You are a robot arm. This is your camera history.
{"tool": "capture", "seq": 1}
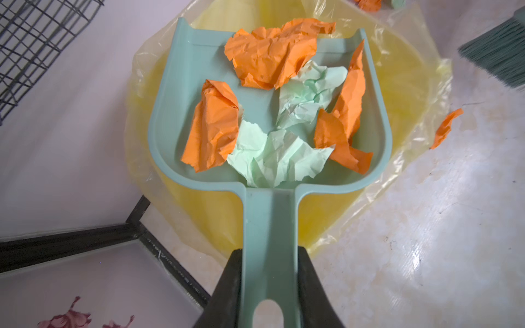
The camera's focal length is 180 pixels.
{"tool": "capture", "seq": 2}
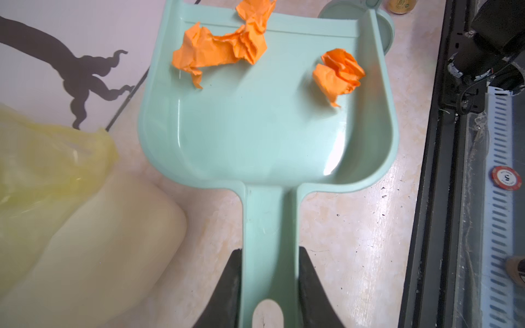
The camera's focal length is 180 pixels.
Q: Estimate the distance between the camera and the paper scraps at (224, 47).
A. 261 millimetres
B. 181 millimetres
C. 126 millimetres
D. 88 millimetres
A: C
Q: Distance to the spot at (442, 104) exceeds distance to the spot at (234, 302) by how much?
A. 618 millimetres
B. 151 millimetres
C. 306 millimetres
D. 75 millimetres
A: C
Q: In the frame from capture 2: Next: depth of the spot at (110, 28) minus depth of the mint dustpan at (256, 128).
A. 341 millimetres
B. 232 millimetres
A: A
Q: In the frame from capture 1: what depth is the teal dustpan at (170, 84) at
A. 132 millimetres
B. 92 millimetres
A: A
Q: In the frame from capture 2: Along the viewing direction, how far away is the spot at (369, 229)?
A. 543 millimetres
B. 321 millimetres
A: B
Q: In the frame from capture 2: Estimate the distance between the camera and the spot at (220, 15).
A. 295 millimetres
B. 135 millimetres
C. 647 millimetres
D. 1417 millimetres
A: B
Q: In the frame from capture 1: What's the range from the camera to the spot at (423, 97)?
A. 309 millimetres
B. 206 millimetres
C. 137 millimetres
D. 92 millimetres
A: C
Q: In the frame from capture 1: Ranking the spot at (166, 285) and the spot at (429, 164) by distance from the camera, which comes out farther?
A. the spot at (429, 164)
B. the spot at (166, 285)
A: B
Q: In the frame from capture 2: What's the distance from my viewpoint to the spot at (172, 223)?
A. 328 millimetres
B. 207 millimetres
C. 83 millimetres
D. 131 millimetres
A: A
